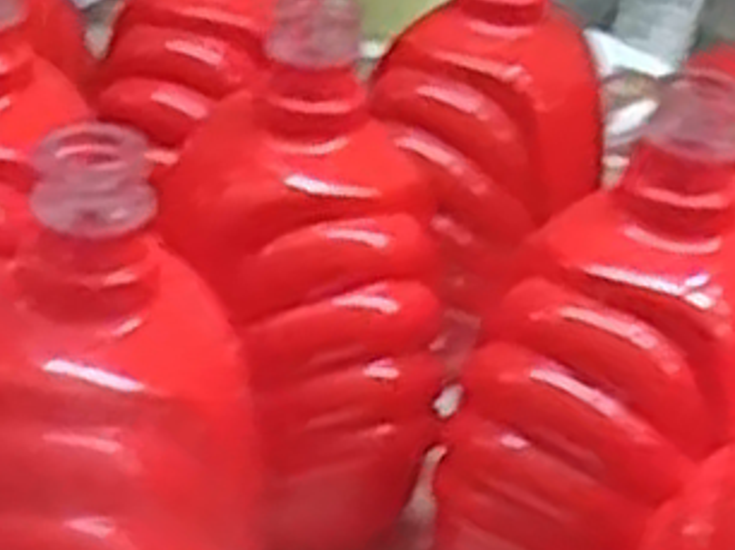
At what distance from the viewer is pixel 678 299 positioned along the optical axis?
440 millimetres

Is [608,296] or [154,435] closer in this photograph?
[154,435]

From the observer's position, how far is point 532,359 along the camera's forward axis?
0.438m

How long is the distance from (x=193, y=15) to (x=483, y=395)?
203mm

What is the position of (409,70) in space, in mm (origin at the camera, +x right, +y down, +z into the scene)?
(14, -70, 556)

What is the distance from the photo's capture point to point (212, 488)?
40.0 cm

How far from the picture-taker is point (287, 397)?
453mm

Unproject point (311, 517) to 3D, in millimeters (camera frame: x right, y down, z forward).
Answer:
(-17, 71, 470)

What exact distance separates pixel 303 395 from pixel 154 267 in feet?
0.294

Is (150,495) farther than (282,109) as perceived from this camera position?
No

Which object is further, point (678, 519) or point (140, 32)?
point (140, 32)

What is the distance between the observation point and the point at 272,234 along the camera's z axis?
0.458 m

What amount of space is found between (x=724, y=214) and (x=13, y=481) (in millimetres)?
201

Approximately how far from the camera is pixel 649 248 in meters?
0.440

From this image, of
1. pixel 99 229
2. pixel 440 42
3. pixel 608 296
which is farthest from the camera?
pixel 440 42

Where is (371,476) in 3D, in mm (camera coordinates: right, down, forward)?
(1, 60, 475)

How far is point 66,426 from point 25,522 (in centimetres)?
2.4

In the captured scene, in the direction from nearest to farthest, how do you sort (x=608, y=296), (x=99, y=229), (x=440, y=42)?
(x=99, y=229) → (x=608, y=296) → (x=440, y=42)

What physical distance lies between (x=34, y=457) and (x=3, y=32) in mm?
155

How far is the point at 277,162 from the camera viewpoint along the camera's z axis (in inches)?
18.24

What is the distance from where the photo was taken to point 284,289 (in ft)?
1.492

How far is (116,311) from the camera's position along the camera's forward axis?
14.74 inches

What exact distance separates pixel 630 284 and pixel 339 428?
92 mm
